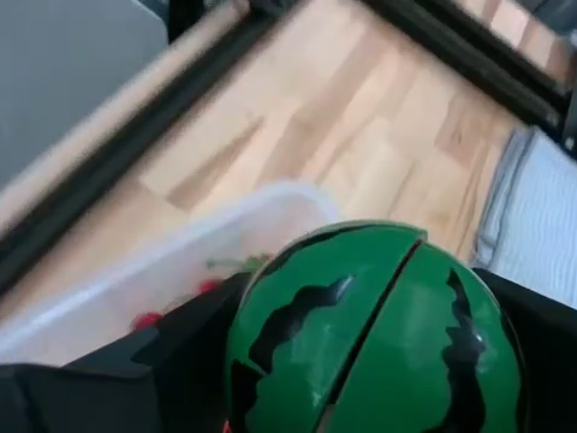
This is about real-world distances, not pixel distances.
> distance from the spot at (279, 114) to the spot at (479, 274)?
roughly 25.7 cm
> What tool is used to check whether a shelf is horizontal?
A spirit level
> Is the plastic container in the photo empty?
No, there are some small red items with green bits in it.
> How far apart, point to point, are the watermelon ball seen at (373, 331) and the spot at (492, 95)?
Straight line: 43.0 cm.
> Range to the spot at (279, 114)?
That's 32.9 cm.
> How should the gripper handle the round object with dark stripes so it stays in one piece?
Grip it gently and evenly from both sides, since a seam runs across it and it might come apart.
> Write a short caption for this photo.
A gripper holds a toy watermelon near a clear plastic container on a wooden surface.
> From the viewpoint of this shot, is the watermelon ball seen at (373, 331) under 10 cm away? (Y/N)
Y
